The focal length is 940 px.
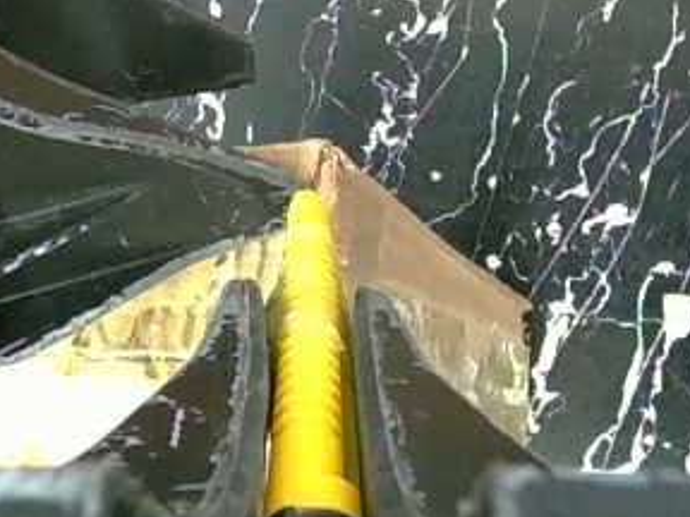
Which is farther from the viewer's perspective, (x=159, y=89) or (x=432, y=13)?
(x=432, y=13)

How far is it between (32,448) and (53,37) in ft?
0.331

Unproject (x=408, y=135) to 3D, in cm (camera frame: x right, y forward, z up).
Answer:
(3.0, 44.3, 5.9)

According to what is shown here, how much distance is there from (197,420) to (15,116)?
0.284 feet

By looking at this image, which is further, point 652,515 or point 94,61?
point 94,61

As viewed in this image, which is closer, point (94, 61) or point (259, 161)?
point (259, 161)

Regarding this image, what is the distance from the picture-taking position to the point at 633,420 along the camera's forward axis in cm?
38.6

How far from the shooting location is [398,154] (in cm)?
44.3

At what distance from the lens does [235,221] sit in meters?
0.202

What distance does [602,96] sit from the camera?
41.1 cm

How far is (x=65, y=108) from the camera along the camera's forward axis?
16.7 centimetres

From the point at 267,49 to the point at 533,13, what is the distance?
0.137 meters

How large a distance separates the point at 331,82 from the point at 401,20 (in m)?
0.046

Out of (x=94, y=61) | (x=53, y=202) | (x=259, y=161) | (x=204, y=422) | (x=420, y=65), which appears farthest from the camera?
(x=420, y=65)

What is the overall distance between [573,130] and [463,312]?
6.79 inches

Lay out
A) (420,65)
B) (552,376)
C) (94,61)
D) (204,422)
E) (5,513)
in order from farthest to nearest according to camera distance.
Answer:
1. (420,65)
2. (552,376)
3. (94,61)
4. (204,422)
5. (5,513)

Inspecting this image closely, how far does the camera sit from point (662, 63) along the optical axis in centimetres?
40.4

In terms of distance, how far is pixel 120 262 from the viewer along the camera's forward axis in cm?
20.0

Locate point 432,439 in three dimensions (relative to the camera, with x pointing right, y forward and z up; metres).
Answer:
(0.008, 0.089, -0.017)

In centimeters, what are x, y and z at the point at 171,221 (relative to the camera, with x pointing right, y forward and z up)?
(-3.6, 19.6, 0.8)

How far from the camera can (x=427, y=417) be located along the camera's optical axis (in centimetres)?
9.4

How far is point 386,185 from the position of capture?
442mm

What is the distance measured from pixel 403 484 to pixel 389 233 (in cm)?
16.3
